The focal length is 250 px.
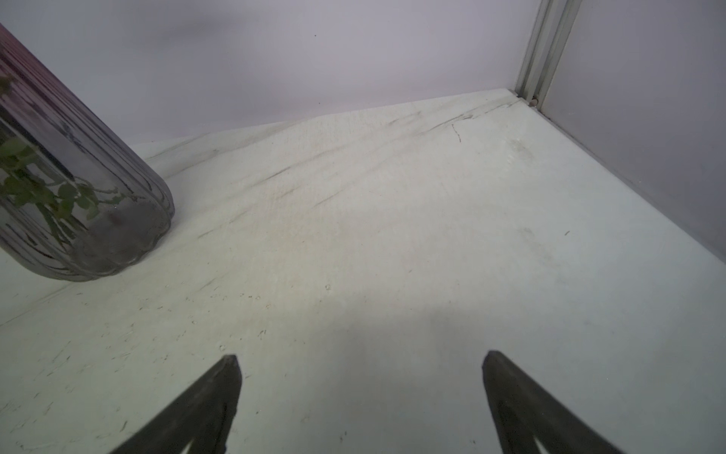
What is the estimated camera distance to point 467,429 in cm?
12.6

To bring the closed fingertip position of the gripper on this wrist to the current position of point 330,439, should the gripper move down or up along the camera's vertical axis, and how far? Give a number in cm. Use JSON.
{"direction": "down", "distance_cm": 5.1}

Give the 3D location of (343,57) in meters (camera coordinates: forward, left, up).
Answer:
(0.341, 0.020, 0.205)

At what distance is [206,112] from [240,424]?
0.36 meters

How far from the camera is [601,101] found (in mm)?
280

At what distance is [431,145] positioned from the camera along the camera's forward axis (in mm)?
297

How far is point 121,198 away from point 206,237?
0.06 meters

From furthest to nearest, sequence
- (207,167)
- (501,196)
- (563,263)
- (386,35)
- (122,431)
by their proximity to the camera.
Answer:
(386,35), (207,167), (501,196), (563,263), (122,431)

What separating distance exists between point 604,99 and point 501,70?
142 millimetres

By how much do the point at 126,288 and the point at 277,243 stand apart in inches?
4.57

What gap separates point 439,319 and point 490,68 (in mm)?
366

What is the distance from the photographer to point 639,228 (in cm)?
19.9

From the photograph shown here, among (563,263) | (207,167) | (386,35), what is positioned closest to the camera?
(563,263)

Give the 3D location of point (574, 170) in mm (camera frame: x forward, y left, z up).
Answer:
(247, -210, 46)

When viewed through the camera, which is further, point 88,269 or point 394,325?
point 88,269

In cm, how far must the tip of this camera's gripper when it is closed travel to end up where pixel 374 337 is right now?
6.7

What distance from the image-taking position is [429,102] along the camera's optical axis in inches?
14.77

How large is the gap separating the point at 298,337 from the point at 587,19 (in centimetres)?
42.2

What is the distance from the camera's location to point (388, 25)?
32.6cm

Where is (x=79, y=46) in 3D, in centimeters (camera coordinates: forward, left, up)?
(29.1, 32.0, 18.7)

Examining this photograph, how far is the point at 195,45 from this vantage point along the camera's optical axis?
308mm

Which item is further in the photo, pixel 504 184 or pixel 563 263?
pixel 504 184

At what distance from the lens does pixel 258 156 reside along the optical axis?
312 millimetres

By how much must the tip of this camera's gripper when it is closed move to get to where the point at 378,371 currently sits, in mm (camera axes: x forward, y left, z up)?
(51, -11, -29)

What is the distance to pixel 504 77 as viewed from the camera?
383mm

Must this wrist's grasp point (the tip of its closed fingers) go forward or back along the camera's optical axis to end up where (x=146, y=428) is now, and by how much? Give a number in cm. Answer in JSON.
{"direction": "back", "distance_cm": 3.2}

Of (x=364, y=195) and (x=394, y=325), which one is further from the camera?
(x=364, y=195)
